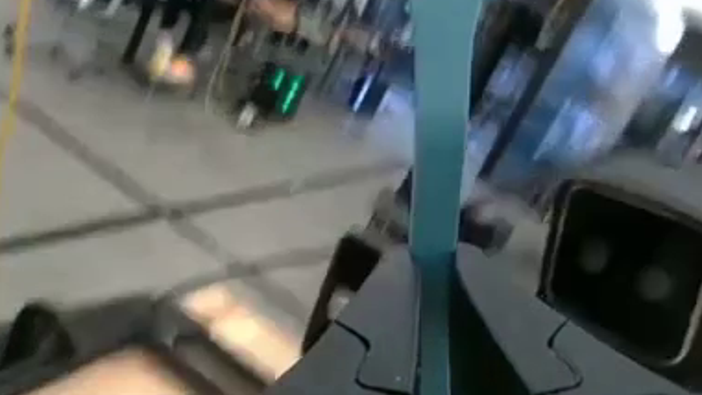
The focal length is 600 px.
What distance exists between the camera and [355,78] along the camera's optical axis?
18.780ft

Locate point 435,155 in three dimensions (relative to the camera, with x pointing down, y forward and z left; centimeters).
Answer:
(-0.7, 9.5, -1.3)

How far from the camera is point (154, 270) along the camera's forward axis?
2.33 m

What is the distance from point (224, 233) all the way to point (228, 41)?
2.07 meters

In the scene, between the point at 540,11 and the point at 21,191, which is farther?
the point at 21,191

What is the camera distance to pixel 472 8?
0.09 metres

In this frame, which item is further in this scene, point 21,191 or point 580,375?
point 21,191

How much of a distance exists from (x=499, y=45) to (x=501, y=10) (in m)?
0.06

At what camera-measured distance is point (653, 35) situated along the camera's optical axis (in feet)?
3.58

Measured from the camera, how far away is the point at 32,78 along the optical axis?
3426 mm

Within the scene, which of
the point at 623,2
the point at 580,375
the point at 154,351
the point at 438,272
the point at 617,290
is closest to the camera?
the point at 580,375

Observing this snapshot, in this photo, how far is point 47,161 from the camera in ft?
8.79

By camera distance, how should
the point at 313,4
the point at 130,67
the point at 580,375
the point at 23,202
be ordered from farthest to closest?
the point at 313,4
the point at 130,67
the point at 23,202
the point at 580,375

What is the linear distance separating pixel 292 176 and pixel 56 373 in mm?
3409

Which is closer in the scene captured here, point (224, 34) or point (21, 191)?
point (21, 191)

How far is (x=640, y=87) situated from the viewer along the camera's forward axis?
122.3 cm

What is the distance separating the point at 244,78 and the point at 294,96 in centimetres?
45.2

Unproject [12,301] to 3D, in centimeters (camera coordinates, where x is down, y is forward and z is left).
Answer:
(31.2, 184.6, 102.2)

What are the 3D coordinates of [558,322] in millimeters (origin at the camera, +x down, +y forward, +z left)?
(15, 74, -26)

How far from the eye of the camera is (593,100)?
102.3cm

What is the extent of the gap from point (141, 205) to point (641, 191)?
2.74 meters

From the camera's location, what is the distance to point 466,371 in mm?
83

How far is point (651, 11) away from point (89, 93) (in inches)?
133.07
